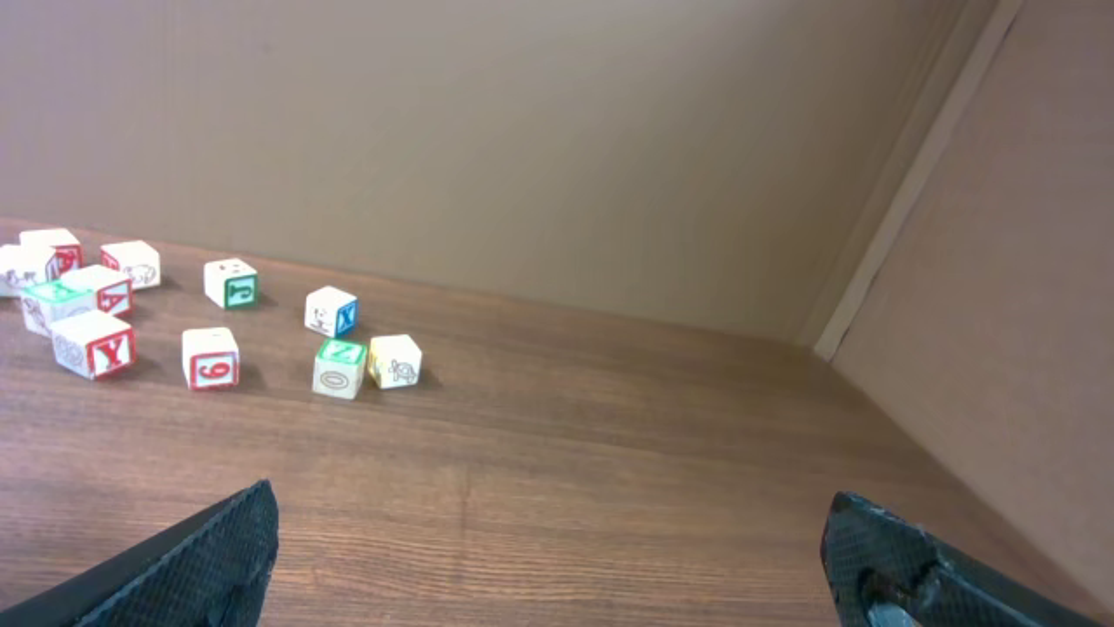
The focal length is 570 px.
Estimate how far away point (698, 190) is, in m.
0.633
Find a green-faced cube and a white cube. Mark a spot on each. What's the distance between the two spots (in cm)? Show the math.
Green-faced cube: at (342, 356), depth: about 40.3 cm
White cube: at (211, 350), depth: about 37.4 cm
Gap across the image: about 7.7 cm
Depth gap = 40.3 - 37.4 = 2.9 cm
Straight-line distance = sqrt(gap across the image^2 + depth gap^2) = sqrt(7.7^2 + 2.9^2) = 8.2 cm
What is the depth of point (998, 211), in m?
0.560
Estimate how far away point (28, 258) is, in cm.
41.8
